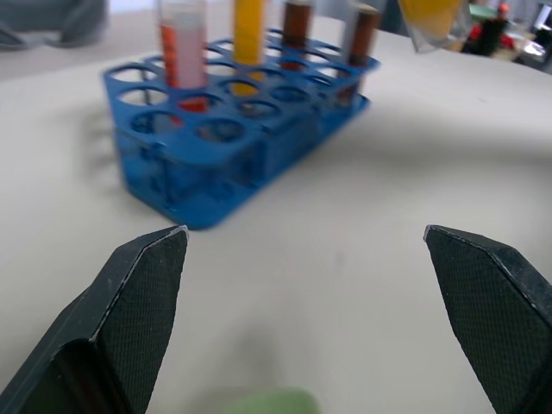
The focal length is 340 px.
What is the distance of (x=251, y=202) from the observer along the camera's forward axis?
0.215 metres

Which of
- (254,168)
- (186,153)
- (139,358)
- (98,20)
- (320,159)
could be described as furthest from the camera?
(98,20)

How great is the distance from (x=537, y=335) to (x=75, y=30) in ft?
1.603

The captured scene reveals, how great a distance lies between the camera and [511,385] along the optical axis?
0.214ft

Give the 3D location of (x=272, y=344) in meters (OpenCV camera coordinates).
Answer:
(-0.001, 0.056, 0.139)

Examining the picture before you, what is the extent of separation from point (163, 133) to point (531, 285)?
6.69 inches

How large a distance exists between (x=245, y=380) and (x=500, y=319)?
0.299 feet

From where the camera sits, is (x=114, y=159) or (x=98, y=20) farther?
(x=98, y=20)

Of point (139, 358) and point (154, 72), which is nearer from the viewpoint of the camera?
point (139, 358)

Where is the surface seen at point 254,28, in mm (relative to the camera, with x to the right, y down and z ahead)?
(-16, -137, 260)

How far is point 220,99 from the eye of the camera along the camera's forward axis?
0.222 m

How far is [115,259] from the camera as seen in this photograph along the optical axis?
0.238 feet

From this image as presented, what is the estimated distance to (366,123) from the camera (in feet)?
1.045

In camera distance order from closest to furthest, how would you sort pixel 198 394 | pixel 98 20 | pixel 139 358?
pixel 139 358
pixel 198 394
pixel 98 20

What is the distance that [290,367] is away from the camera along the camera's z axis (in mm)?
132

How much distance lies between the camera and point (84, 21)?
0.393m

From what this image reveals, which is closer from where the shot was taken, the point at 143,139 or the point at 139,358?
the point at 139,358

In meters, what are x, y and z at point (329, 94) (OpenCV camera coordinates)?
(0.040, -0.083, 0.250)

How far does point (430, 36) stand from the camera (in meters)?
0.166

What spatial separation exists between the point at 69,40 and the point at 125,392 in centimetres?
45.5

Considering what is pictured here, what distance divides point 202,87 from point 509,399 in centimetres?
22.3

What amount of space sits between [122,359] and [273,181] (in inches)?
7.07

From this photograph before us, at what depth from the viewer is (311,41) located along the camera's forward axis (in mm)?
339
